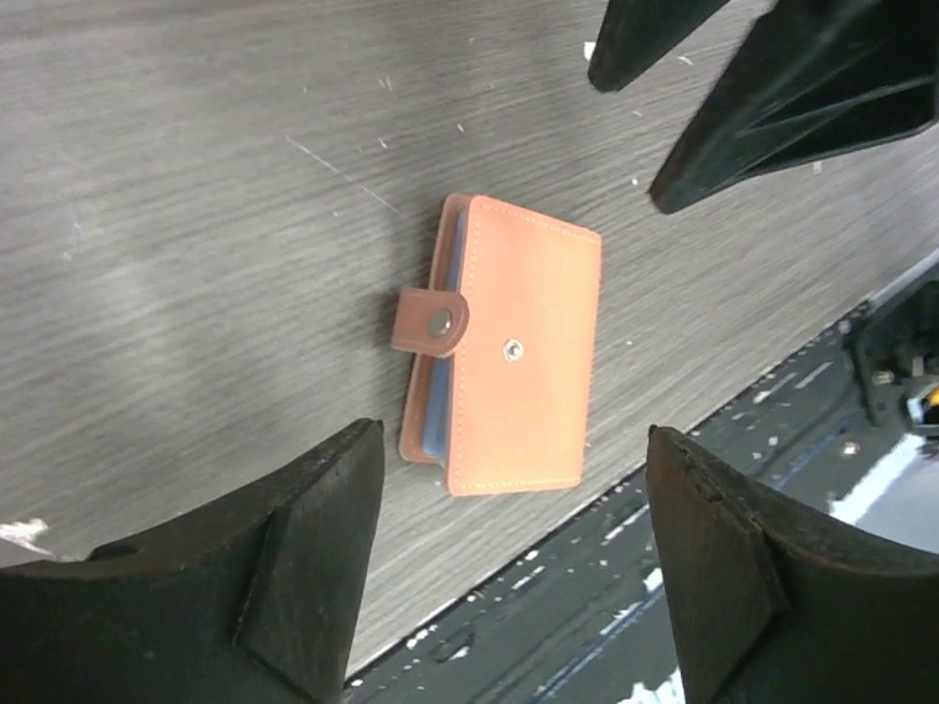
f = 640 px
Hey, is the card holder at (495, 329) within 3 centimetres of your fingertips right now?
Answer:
nope
